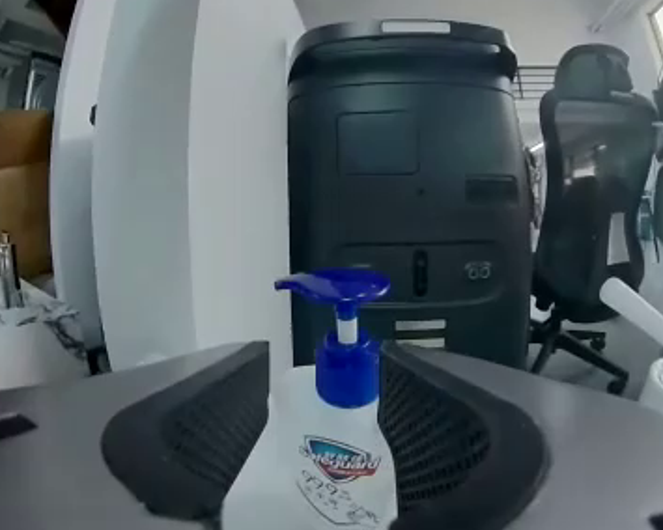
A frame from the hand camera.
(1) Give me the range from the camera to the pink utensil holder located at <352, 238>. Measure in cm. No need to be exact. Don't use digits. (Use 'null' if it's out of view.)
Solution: null
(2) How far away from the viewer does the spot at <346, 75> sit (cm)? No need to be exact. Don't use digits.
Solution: Forty-seven centimetres.
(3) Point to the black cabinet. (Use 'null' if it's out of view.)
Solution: <411, 178>
